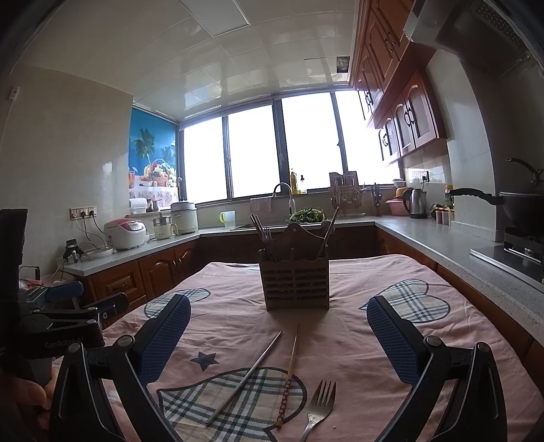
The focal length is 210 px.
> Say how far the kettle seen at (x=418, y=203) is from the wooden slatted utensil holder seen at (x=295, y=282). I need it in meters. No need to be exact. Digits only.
1.38
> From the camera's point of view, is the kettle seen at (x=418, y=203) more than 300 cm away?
No.
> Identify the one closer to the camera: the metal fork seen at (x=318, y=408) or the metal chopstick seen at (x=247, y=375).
metal fork
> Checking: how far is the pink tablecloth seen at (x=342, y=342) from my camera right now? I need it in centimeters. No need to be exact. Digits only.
29
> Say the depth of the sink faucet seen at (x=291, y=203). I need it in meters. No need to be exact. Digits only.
1.98
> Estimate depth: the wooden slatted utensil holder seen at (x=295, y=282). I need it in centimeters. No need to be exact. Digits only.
43
